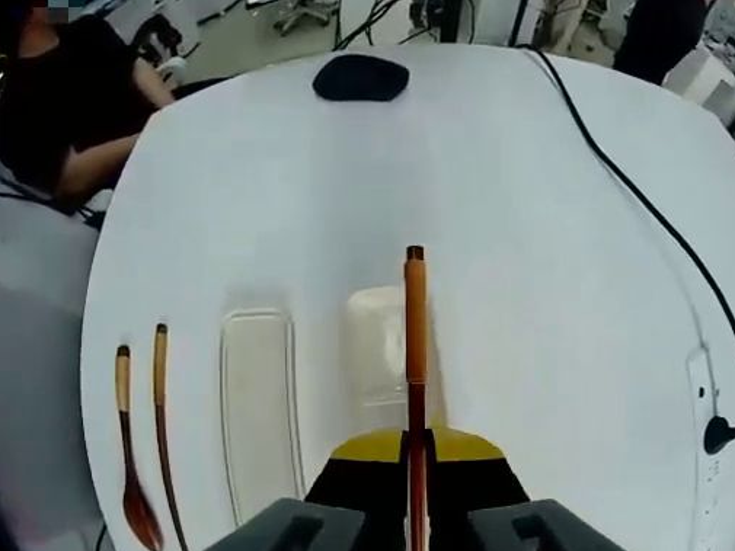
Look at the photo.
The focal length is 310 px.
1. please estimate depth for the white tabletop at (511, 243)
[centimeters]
Maybe 20.2 centimeters.
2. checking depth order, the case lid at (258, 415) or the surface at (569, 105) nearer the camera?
Going with the case lid at (258, 415).
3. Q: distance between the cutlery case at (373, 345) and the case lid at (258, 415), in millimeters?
~89 millimeters
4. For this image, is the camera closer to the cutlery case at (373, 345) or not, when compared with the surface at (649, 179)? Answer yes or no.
Yes.
